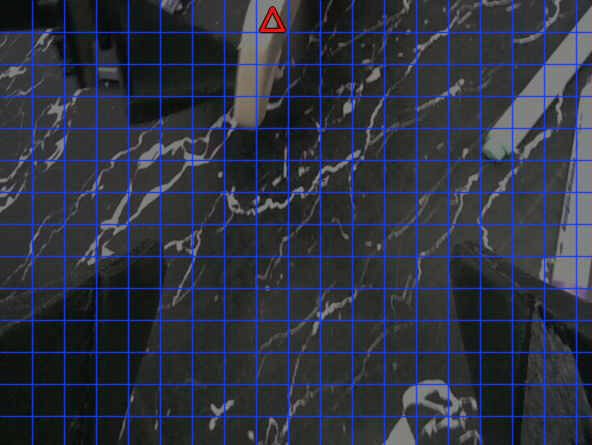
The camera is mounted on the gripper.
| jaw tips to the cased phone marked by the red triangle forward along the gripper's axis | 0.101 m |
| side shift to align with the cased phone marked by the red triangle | left 0.014 m |
